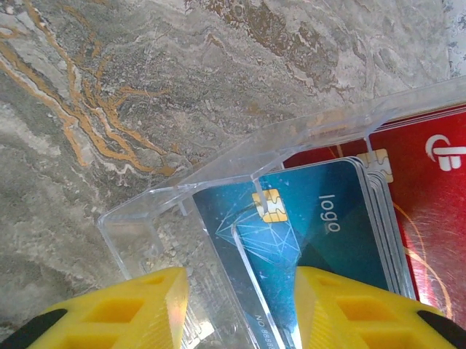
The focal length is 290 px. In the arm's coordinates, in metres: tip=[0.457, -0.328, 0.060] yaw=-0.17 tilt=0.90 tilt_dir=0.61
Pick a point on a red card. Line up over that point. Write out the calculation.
Red card: pixel (423, 154)
Where the gripper would land: (223, 277)
Error right in the image ≈ 0.023 m
Error up in the image ≈ 0.037 m
Image right, in the arm's axes = (cos(yaw), sin(yaw)) = (cos(-0.17), sin(-0.17)) = (0.986, -0.169)
Image up, in the arm's axes = (-sin(yaw), cos(yaw)) = (0.169, 0.986)
Move = error right × image right + error up × image up = 0.023 × (0.986, -0.169) + 0.037 × (0.169, 0.986) = (0.029, 0.033) m
Target = tip + move = (0.457, -0.328) + (0.029, 0.033) = (0.486, -0.295) m
Length of the move = √(0.029² + 0.033²) = 0.044 m
Lined up to begin with (within 0.02 m)? 0.044 ≥ 0.02, so no
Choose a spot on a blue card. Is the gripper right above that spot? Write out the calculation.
Blue card: pixel (316, 225)
Where the gripper would land: (223, 277)
Error right in the image ≈ 0.005 m
Error up in the image ≈ 0.019 m
Image right, in the arm's axes = (cos(yaw), sin(yaw)) = (cos(-0.17), sin(-0.17)) = (0.986, -0.169)
Image up, in the arm's axes = (-sin(yaw), cos(yaw)) = (0.169, 0.986)
Move = error right × image right + error up × image up = 0.005 × (0.986, -0.169) + 0.019 × (0.169, 0.986) = (0.008, 0.018) m
Target = tip + move = (0.457, -0.328) + (0.008, 0.018) = (0.465, -0.310) m
Length of the move = √(0.008² + 0.018²) = 0.01970 m
Lined up (within 0.02 m)? 0.01970 < 0.02, so yes
